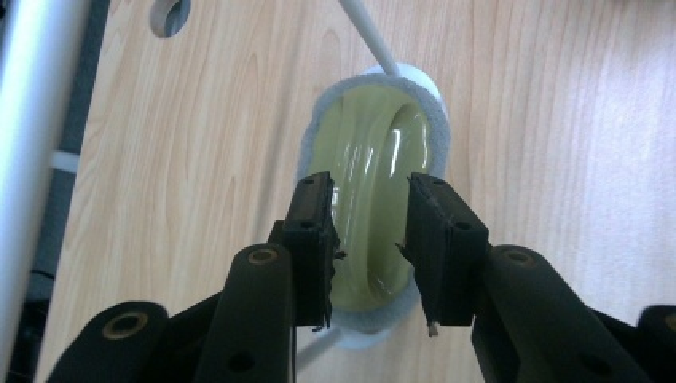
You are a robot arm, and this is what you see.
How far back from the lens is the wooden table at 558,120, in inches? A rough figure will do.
about 8 inches

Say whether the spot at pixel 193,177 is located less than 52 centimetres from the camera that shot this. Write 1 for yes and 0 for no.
1

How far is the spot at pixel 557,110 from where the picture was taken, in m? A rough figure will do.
about 0.19 metres

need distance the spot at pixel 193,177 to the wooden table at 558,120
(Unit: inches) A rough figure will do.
about 10 inches

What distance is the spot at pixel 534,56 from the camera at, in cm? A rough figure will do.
about 20 centimetres

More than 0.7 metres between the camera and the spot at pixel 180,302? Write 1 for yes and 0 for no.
0

